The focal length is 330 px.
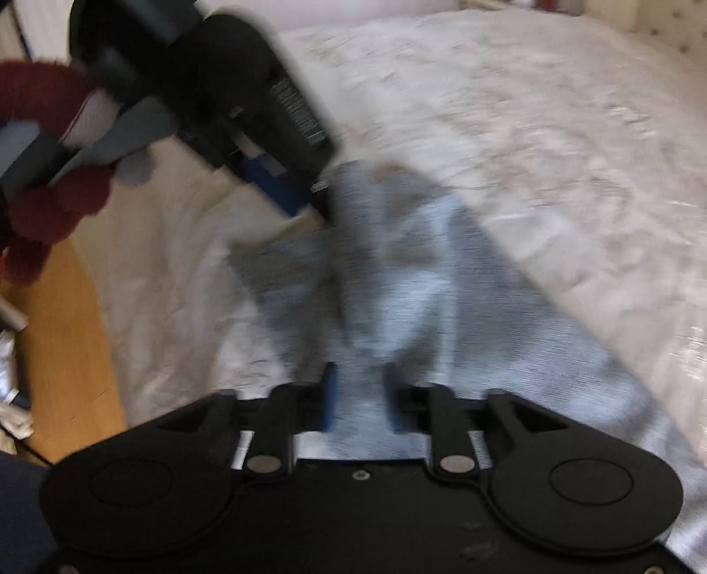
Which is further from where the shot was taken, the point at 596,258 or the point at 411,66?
the point at 411,66

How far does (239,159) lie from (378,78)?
300 mm

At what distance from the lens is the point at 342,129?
1.049 feet

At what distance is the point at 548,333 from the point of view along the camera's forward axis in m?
0.17

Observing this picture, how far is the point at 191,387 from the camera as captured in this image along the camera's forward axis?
7.98 inches

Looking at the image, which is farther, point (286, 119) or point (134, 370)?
point (134, 370)

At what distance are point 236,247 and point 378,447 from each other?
19.1cm

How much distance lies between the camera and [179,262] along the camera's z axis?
0.839ft

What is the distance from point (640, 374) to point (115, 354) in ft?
1.32

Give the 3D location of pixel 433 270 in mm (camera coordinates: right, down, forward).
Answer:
(44, -18, 194)

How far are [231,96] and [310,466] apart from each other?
0.449 ft

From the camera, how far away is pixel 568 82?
363 mm

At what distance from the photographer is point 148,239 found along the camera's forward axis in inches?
10.87

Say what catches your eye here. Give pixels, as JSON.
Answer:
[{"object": "pants", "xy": [420, 274]}]

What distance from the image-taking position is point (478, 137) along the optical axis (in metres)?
0.30

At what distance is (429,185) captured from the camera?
23.9 centimetres

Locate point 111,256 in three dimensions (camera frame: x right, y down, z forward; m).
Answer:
(-0.263, -0.047, 0.275)

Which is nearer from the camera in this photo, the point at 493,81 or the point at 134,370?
the point at 134,370
